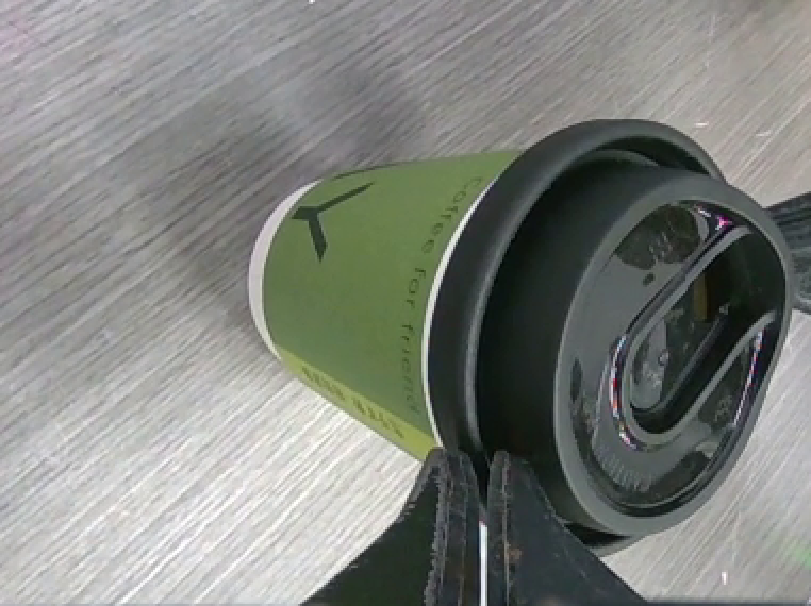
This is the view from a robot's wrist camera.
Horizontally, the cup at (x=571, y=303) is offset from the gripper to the right.
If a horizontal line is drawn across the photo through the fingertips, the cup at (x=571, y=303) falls above it.
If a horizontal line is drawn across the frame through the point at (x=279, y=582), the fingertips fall above it.
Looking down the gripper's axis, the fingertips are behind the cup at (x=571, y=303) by 0.012 meters.
